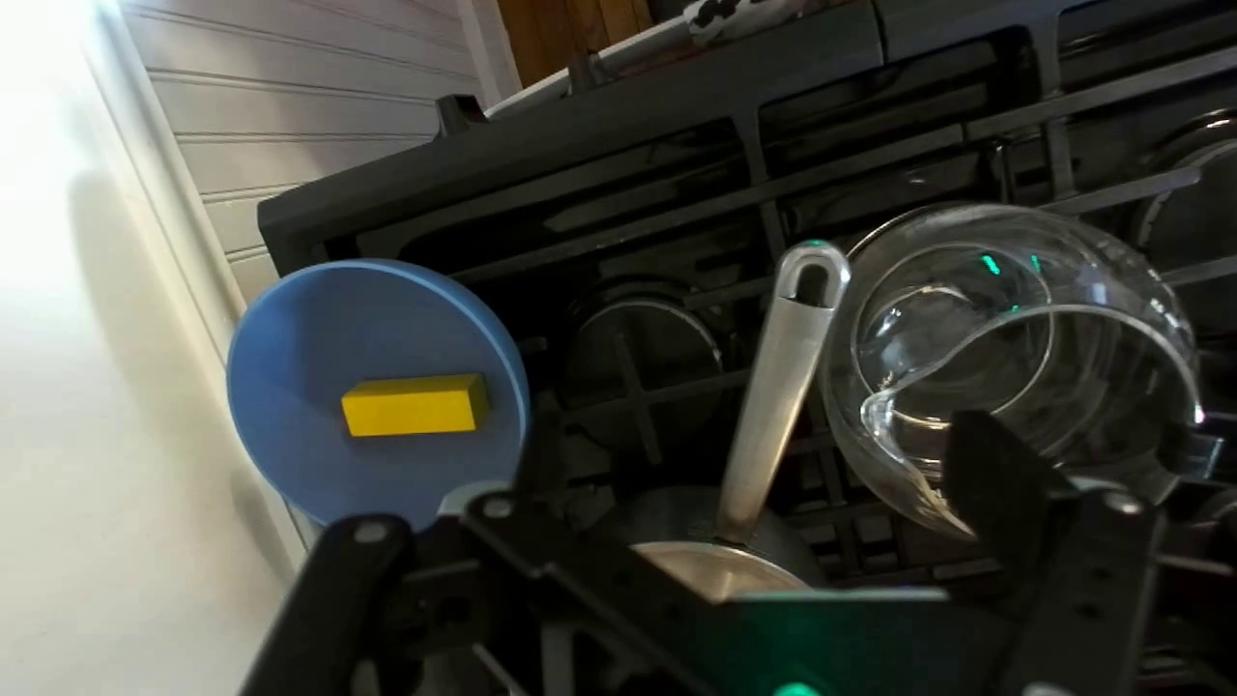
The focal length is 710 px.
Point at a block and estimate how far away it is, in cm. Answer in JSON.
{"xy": [410, 410], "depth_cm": 42.4}
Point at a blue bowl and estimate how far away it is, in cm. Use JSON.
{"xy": [301, 358], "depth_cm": 42.9}
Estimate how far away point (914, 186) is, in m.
0.40
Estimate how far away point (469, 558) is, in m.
0.11
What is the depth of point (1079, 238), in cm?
29.9
